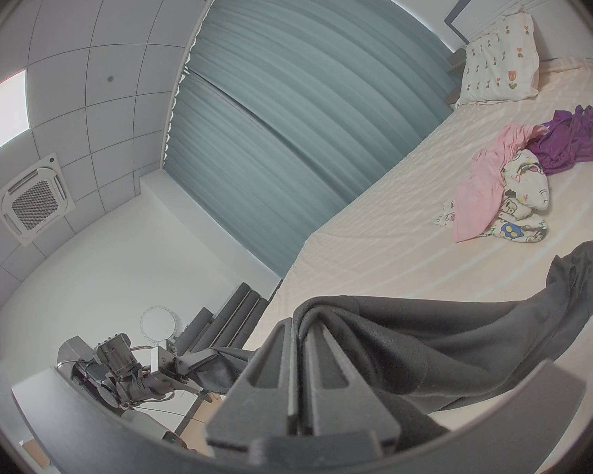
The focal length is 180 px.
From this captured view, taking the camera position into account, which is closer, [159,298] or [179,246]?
[159,298]

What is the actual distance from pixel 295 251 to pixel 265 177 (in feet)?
3.53

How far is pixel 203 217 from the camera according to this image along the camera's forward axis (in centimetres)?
264.0

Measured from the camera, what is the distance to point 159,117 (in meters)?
1.75

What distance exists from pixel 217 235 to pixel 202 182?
0.84 metres

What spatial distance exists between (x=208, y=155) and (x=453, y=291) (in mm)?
2577

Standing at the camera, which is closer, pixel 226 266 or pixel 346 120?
pixel 346 120

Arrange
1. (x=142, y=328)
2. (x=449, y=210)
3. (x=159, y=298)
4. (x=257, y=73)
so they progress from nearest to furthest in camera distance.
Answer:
1. (x=449, y=210)
2. (x=257, y=73)
3. (x=142, y=328)
4. (x=159, y=298)

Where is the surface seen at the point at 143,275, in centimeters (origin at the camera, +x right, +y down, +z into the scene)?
(-218.7, 58.5, 204.5)

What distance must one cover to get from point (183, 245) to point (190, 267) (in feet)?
1.26

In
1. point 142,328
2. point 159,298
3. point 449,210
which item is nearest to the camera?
point 449,210

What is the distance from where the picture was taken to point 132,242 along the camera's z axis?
6.970ft

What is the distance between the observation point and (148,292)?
1.99m

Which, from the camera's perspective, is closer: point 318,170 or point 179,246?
point 318,170

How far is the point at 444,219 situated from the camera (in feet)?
1.32

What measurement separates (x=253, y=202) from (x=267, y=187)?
0.33 m

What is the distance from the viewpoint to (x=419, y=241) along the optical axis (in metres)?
0.46

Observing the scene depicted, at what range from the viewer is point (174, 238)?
252.7 cm

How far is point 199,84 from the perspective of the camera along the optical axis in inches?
58.65

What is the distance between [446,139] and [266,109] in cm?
153.2

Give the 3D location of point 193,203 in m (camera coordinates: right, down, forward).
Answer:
(-1.685, -0.538, 2.641)

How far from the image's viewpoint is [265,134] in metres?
1.64

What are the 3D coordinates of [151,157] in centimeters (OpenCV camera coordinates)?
(-231.1, -124.0, 217.3)
